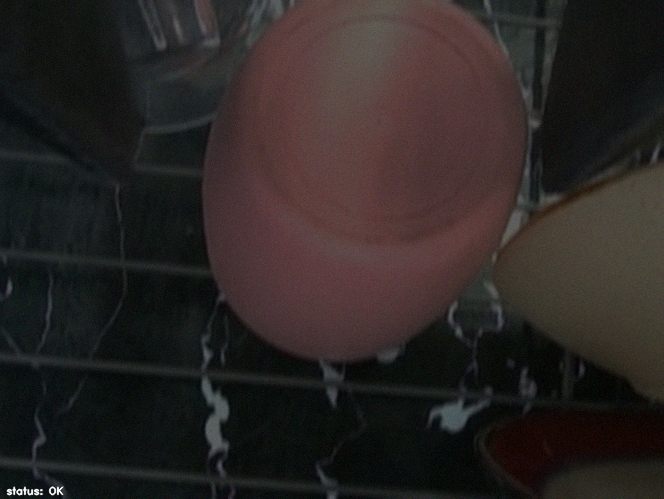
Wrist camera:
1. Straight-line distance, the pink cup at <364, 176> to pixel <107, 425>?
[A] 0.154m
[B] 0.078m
A
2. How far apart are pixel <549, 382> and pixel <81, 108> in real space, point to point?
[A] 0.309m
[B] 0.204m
B
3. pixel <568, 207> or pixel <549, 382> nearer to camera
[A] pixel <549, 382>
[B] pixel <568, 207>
B
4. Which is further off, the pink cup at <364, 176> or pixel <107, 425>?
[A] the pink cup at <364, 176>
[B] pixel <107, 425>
B
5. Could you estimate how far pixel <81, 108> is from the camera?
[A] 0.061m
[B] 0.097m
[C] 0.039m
B
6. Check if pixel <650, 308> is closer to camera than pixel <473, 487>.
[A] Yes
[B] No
A
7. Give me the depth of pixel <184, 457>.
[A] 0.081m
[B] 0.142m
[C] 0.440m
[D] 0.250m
D
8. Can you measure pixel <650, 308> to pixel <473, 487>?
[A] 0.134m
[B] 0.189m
A
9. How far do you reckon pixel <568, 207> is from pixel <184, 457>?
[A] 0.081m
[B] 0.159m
B
